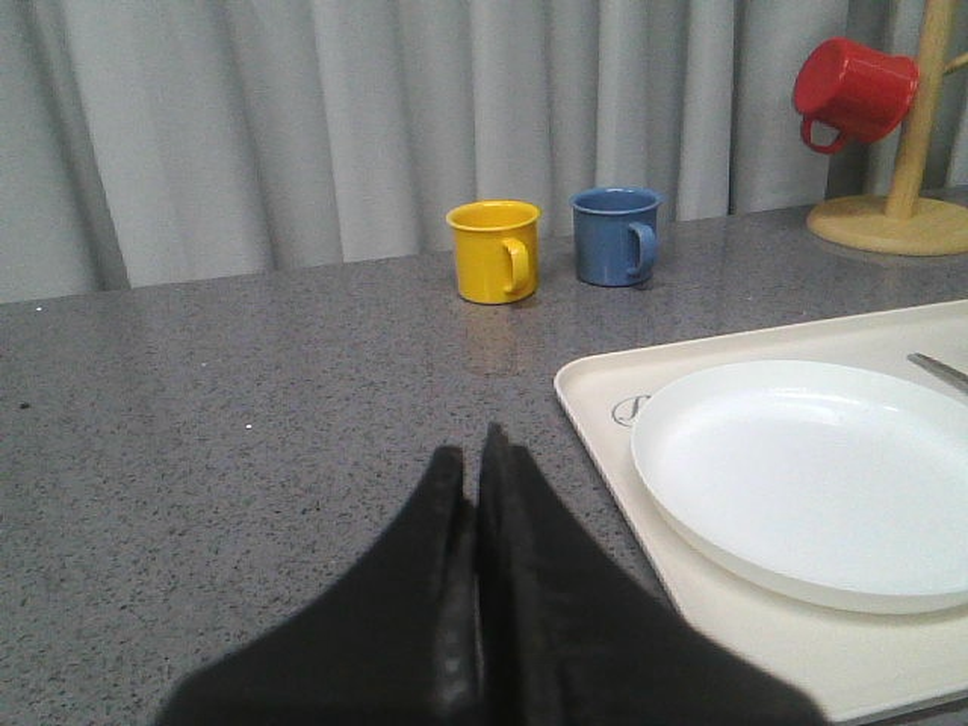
Question: Scanning the photo from its right edge to its left, does the centre come before or after the wooden mug stand @ x=906, y=197?
(A) after
(B) before
Answer: A

Question: If you covered the half of the photo that doesn't show the red mug @ x=850, y=88, which half would stay visible, left or right?
(A) right
(B) left
Answer: A

